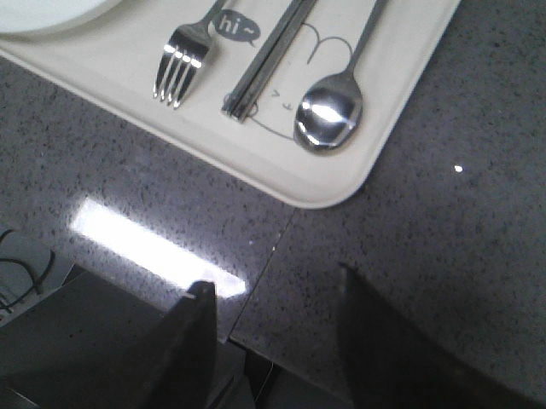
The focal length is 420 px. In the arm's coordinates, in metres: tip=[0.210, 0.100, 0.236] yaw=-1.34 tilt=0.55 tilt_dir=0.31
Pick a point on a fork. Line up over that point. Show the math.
Fork: pixel (188, 44)
Going straight down, the gripper lands at: (291, 291)
Offset right in the image ≈ -0.055 m
Offset up in the image ≈ 0.142 m
Image right, in the arm's axes = (cos(yaw), sin(yaw)) = (cos(-1.34), sin(-1.34)) = (0.229, -0.973)
Image up, in the arm's axes = (-sin(yaw), cos(yaw)) = (0.973, 0.229)
Move = offset right * image right + offset up * image up = -0.055 * (0.229, -0.973) + 0.142 * (0.973, 0.229) = (0.126, 0.086) m
New position = tip + move = (0.210, 0.100) + (0.126, 0.086) = (0.336, 0.186) m
Length of the move = sqrt(0.126^2 + 0.086^2) = 0.153 m
Lined up already (within 0.02 m)? 0.153 >= 0.02, so no
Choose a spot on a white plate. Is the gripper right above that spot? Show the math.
White plate: pixel (21, 16)
Going straight down, the gripper lands at: (291, 291)
Offset right in the image ≈ -0.163 m
Offset up in the image ≈ 0.171 m
Image right, in the arm's axes = (cos(yaw), sin(yaw)) = (cos(-1.34), sin(-1.34)) = (0.229, -0.973)
Image up, in the arm's axes = (-sin(yaw), cos(yaw)) = (0.973, 0.229)
Move = offset right * image right + offset up * image up = -0.163 * (0.229, -0.973) + 0.171 * (0.973, 0.229) = (0.129, 0.198) m
New position = tip + move = (0.210, 0.100) + (0.129, 0.198) = (0.339, 0.298) m
Length of the move = sqrt(0.129^2 + 0.198^2) = 0.236 m
Lined up (within 0.02 m)? 0.236 >= 0.02, so no
